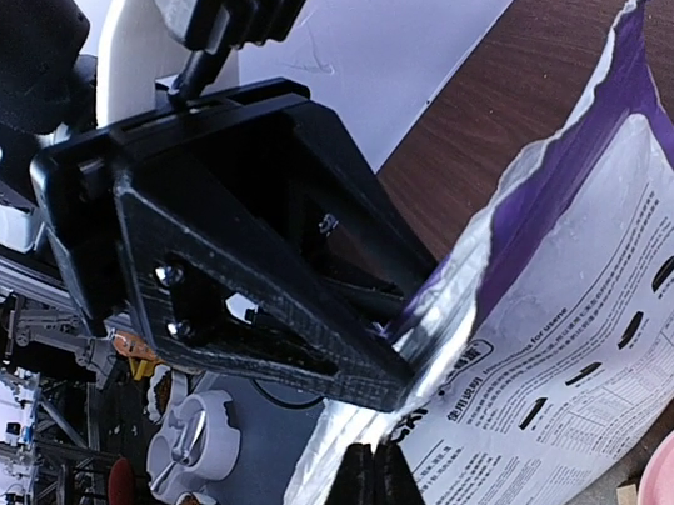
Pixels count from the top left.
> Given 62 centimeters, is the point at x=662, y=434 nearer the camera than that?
Yes
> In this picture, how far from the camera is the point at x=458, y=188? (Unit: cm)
50.0 centimeters
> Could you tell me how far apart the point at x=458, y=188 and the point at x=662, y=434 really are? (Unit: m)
0.357 meters
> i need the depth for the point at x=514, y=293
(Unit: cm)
12.0 centimeters
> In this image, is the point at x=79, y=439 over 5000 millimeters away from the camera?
No
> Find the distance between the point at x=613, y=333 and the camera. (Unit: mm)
146 millimeters
